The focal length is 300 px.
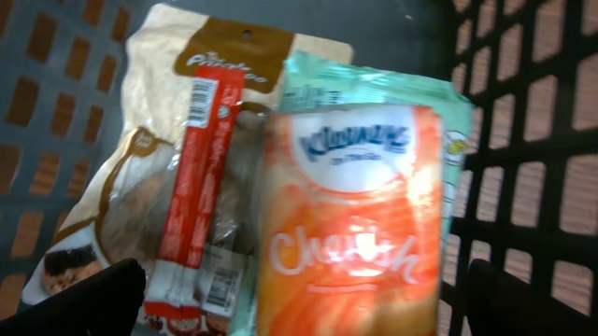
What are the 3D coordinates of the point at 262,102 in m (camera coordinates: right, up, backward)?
(-0.025, 0.043, -0.198)

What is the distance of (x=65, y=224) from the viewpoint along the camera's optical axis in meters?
0.193

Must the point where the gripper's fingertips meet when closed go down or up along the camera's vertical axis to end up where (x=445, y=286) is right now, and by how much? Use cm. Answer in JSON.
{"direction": "down", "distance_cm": 3.0}

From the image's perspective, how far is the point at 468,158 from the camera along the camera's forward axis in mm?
168

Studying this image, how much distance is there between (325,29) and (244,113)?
9.6 cm

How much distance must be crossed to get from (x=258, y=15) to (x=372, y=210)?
0.670ft

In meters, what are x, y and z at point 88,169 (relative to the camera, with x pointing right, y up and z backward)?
(-0.142, 0.000, -0.202)

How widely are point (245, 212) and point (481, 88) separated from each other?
0.518ft

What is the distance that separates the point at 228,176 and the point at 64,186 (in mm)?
103

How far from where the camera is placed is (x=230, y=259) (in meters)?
0.187

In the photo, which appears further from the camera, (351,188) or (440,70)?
(440,70)

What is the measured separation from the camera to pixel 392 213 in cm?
8.4

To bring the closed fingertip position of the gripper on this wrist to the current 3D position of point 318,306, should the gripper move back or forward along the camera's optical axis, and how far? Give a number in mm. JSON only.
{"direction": "back", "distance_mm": 28}

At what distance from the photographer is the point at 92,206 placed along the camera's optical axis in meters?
0.202

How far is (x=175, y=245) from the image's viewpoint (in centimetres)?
18.2

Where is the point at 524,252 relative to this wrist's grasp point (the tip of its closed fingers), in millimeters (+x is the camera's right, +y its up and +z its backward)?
(88, 1, -21)

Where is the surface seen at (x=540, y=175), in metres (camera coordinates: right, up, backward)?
(0.094, -0.003, -0.117)

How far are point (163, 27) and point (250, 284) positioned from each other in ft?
0.660

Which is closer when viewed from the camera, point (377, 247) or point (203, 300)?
point (377, 247)

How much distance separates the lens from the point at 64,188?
189mm

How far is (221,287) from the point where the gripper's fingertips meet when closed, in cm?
10.7

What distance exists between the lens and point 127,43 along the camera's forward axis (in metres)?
0.215

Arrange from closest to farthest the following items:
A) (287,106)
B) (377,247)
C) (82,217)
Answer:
(377,247), (287,106), (82,217)

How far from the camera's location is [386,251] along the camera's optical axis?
85 millimetres

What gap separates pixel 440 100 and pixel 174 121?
16.4cm

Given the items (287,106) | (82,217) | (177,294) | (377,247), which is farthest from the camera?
(82,217)
